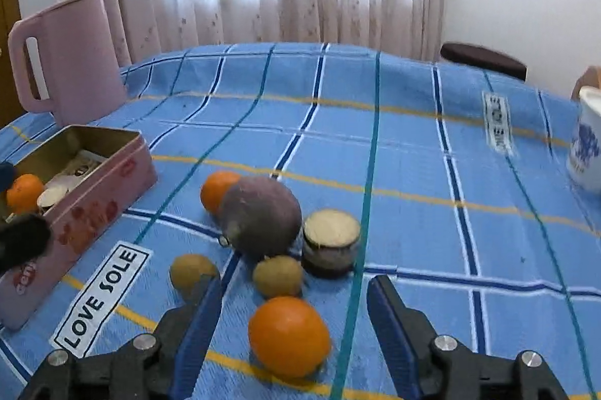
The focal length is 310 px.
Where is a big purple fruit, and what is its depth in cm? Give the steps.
Pixel: (261, 216)
Edges: (221, 201), (298, 234)
Apparent size = √((298 - 221)² + (234 - 201)²) = 84 px
True size ≈ 4.9 cm
Depth = focal length · true size / apparent size = 310 · 4.9 / 84 = 18.1 cm
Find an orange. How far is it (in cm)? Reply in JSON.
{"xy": [24, 192], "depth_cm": 21.9}
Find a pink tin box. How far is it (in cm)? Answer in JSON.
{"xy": [86, 206], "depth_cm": 19.8}
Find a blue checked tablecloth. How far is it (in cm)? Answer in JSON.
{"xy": [441, 206], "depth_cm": 22.1}
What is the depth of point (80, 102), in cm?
39.4
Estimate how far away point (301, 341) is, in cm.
12.3
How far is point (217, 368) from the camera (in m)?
0.136
